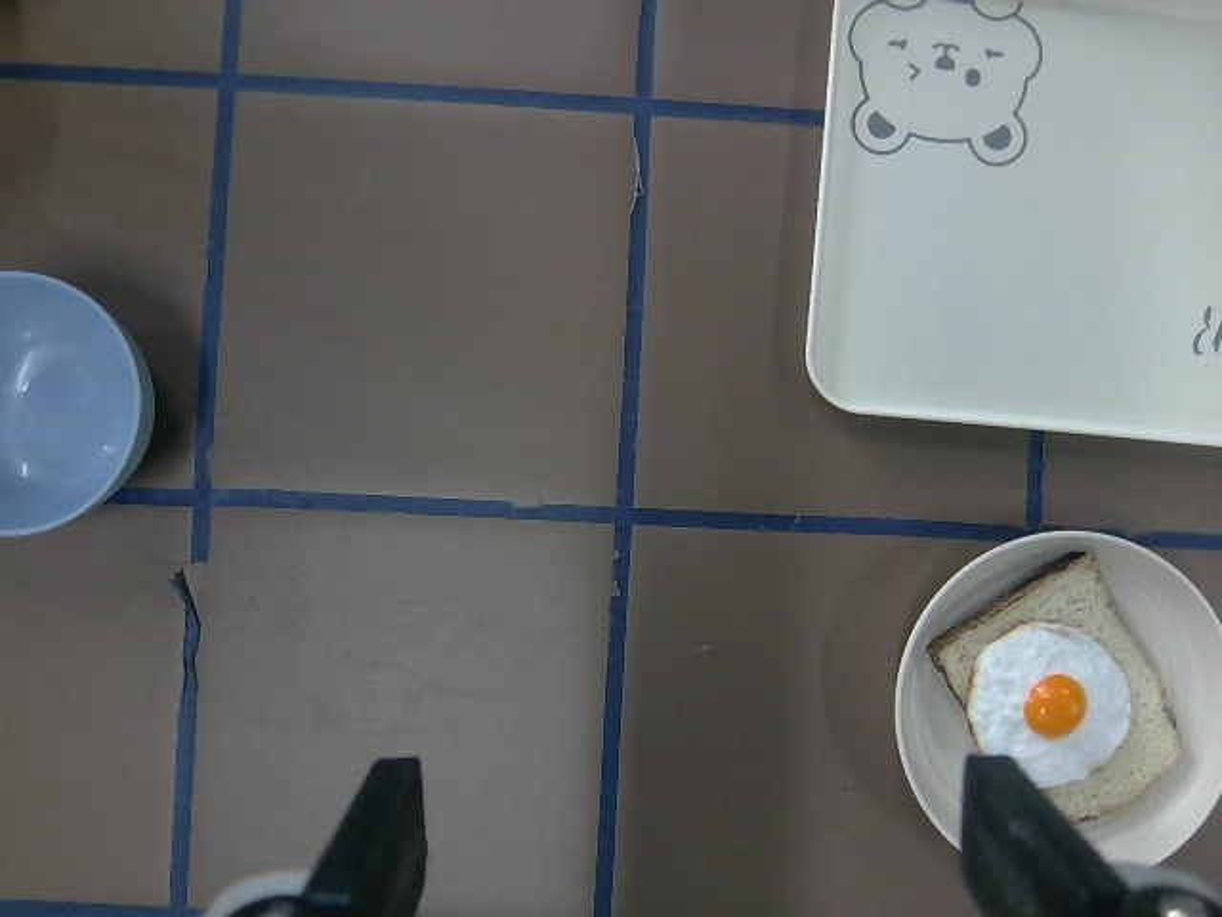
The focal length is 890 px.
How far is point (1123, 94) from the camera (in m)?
0.523
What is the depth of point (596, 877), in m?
0.505
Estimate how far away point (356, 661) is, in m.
0.503
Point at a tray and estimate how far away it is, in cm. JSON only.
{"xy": [1032, 251], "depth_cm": 51.9}
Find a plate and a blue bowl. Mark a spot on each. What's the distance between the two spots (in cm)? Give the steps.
Plate: pixel (936, 767), depth ≈ 50.2 cm
Blue bowl: pixel (48, 430), depth ≈ 49.2 cm
Gap across the image ≈ 53.2 cm
Depth gap = 50.2 - 49.2 = 1.0 cm
Total distance = sqrt(gap across the image^2 + depth gap^2) = sqrt(53.2^2 + 1.0^2) = 53.2 cm
